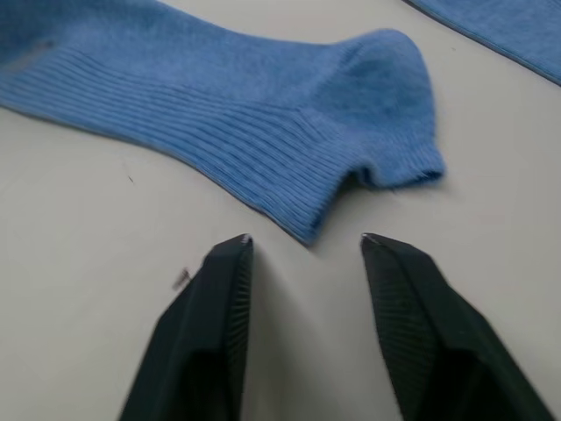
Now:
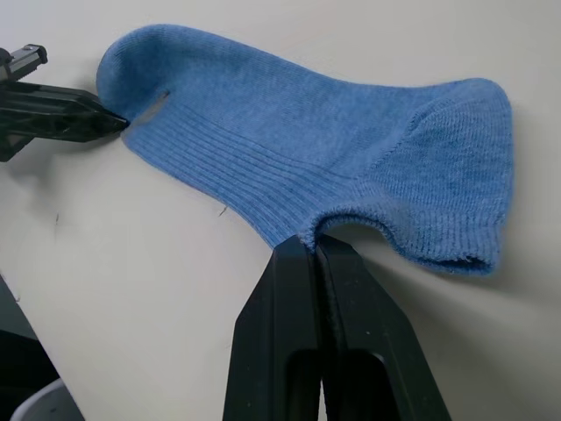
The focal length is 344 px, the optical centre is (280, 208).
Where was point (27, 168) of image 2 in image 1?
out of view
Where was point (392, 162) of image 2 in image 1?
moved
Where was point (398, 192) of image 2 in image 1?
moved
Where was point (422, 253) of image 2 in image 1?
on the gripper
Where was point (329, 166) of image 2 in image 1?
moved
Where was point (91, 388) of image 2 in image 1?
out of view
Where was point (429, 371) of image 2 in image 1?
on the gripper
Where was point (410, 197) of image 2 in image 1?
moved
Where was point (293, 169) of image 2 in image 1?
moved
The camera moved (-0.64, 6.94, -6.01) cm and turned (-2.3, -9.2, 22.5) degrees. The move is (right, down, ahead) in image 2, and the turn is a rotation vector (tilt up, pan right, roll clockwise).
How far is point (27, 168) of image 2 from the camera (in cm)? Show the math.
Match in image 1: out of view, so can't triangulate
Depth ≈ 25.4 cm
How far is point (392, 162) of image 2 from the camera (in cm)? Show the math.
Match in image 1: it moved, so can't triangulate
Depth ≈ 12.1 cm
